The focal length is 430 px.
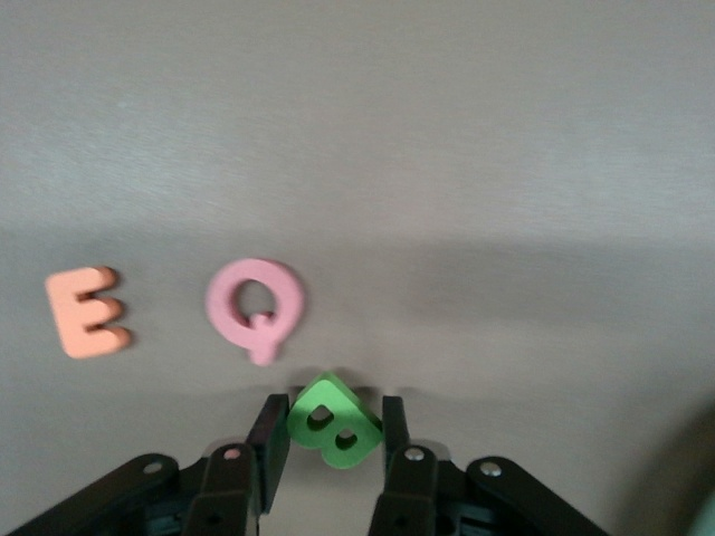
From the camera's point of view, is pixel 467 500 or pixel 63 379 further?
pixel 63 379

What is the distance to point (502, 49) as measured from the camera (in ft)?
0.510

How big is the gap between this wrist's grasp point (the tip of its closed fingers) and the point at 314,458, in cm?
1.5

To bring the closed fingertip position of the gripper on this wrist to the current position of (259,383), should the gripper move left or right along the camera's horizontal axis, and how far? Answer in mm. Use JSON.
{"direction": "left", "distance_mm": 29}

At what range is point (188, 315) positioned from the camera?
16.4 cm

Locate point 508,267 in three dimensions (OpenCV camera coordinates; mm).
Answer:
(56, -2, 164)

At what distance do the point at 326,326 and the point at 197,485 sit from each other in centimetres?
7.1

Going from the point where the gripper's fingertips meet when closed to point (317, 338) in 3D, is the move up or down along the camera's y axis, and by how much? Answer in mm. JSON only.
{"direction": "up", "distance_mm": 37}

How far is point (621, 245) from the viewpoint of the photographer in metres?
0.163

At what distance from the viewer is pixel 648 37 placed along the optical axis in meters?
0.156

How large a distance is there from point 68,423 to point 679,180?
0.829ft

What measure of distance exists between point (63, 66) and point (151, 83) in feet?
0.104

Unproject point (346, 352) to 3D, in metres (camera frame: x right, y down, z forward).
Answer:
(-0.005, 0.031, 0.167)

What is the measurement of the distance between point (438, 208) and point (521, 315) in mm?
52

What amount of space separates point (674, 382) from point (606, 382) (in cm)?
2.7

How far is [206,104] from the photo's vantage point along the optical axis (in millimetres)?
156

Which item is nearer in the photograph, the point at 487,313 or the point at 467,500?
the point at 467,500

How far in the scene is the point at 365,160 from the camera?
15.9 cm

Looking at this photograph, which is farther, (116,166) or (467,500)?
(116,166)

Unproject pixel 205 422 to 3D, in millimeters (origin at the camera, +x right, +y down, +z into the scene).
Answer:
(-61, 59, 169)

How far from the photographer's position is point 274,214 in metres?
0.161

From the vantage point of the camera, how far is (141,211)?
0.525ft

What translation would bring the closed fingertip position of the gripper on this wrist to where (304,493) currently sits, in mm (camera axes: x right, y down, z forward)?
(-12, 26, 8)

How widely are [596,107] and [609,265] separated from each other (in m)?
0.059

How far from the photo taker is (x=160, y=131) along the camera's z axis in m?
0.157
